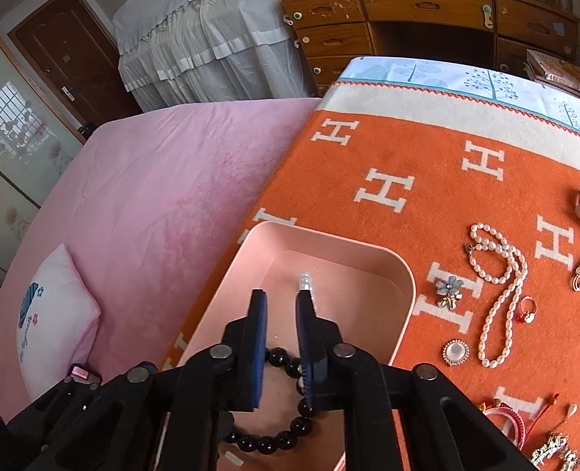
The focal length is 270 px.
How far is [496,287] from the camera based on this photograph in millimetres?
159

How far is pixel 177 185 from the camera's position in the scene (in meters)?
0.602

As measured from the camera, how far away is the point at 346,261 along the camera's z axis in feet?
0.662

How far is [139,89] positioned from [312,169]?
2.145 meters

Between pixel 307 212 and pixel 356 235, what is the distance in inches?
2.15

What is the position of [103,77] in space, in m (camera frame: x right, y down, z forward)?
(-2.061, -1.775, 2.097)

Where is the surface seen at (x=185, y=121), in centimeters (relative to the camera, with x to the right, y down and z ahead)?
(-33.9, -37.1, 77.8)

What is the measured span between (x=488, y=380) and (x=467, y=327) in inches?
1.74

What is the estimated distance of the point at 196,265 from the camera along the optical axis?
1.487ft

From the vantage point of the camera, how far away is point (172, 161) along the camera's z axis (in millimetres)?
672

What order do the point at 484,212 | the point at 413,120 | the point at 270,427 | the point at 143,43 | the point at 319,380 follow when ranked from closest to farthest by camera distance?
the point at 319,380
the point at 270,427
the point at 484,212
the point at 413,120
the point at 143,43

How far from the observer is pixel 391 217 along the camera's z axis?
8.76 inches

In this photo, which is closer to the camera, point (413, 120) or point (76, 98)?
point (413, 120)

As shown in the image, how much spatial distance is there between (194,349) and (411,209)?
0.210 metres

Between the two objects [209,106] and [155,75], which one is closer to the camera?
[209,106]

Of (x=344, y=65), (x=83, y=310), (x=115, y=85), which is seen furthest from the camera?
(x=115, y=85)

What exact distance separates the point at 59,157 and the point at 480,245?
9.059ft

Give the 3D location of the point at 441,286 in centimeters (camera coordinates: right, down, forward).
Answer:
(10.8, 3.6, 16.9)

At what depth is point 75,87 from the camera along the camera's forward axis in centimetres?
189.8

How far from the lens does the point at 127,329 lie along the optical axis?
0.431 metres

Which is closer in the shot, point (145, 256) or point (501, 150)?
point (501, 150)

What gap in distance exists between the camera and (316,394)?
0.214 feet

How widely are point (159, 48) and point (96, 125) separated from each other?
168.5cm
